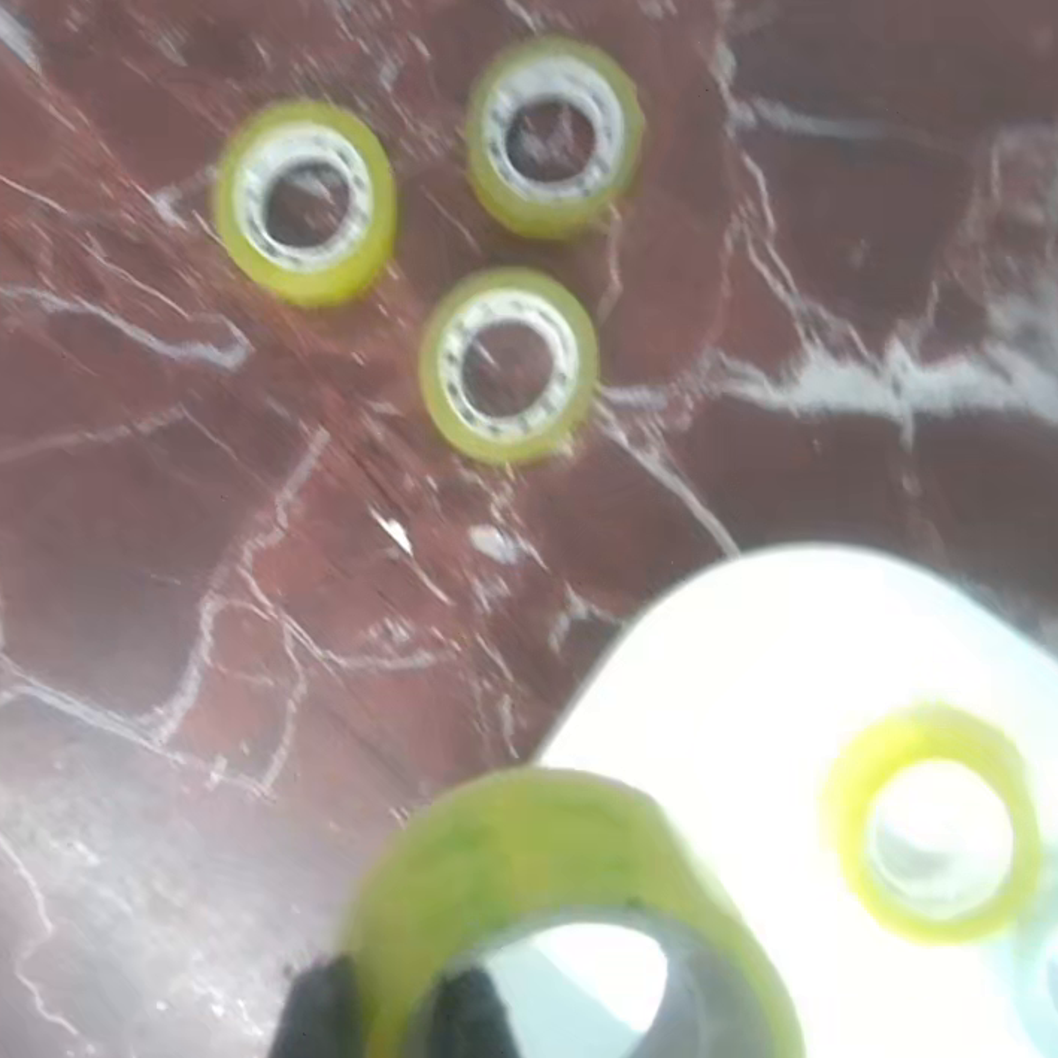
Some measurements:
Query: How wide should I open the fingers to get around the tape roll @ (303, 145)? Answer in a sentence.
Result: For the tape roll @ (303, 145), the width is 4.9 cm.
